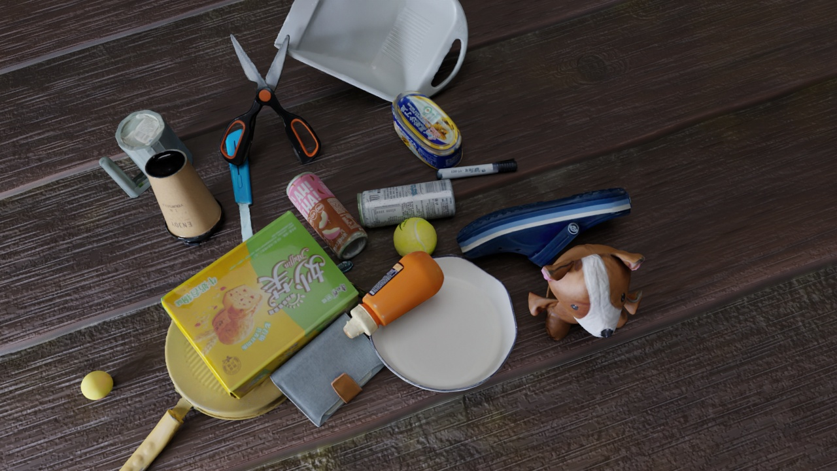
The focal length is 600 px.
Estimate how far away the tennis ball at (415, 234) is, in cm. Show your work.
Endpoints: (393, 236), (437, 236)
Physical size ≈ 6.6 cm
Size in pixels = 437 − 393 = 44 px
Depth = focal length × physical size ÷ size in pixels = 600 × 6.6 ÷ 44 = 90.0 cm
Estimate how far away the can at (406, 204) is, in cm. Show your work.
Endpoints: (358, 210), (454, 197)
Physical size ≈ 14.9 cm
Size in pixels = √((454 − 358)² + (210 − 197)²) = 97 px
Depth = focal length × physical size ÷ size in pixels = 600 × 14.9 ÷ 97 = 92.2 cm
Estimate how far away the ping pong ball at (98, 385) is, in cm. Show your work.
Endpoints: (80, 385), (113, 385)
Physical size ≈ 4.7 cm
Size in pixels = 113 − 80 = 33 px
Depth = focal length × physical size ÷ size in pixels = 600 × 4.7 ÷ 33 = 85.5 cm
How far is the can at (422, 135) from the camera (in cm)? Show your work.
Endpoints: (395, 98), (459, 162)
Physical size ≈ 14.9 cm
Size in pixels = √((459 − 395)² + (162 − 98)²) = 91 px
Depth = focal length × physical size ÷ size in pixels = 600 × 14.9 ÷ 91 = 98.2 cm
